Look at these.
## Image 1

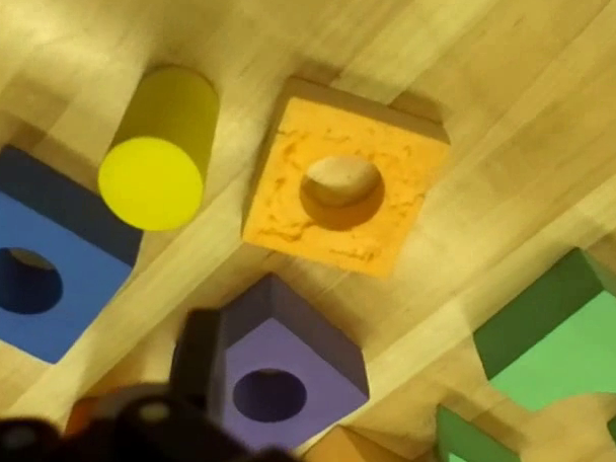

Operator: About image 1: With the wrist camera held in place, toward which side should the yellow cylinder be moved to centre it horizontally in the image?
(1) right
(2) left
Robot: (1) right
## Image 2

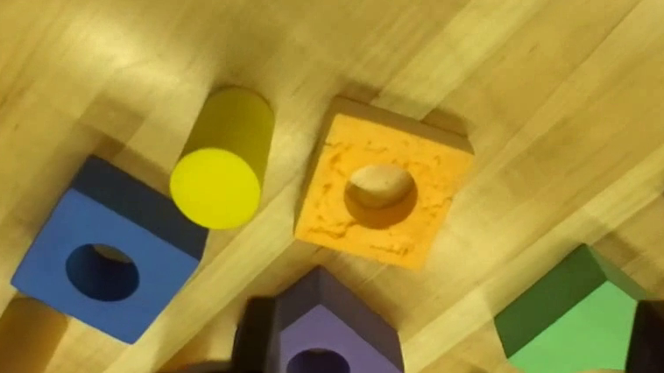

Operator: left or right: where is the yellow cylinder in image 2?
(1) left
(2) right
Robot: (1) left
